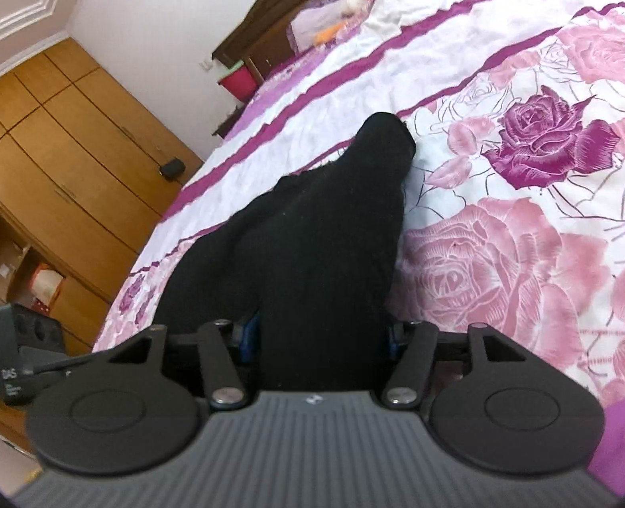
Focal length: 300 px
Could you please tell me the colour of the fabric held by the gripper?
The fabric in the gripper is black.
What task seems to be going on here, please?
A gripper seems to be handling a piece of dark fabric over a bed, perhaps to fold or move it.
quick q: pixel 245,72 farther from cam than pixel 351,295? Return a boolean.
true
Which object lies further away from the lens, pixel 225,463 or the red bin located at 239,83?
the red bin located at 239,83
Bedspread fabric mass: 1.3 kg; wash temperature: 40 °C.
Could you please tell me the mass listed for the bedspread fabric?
It is 1.3 kg.
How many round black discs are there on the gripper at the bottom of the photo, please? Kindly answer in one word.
Two
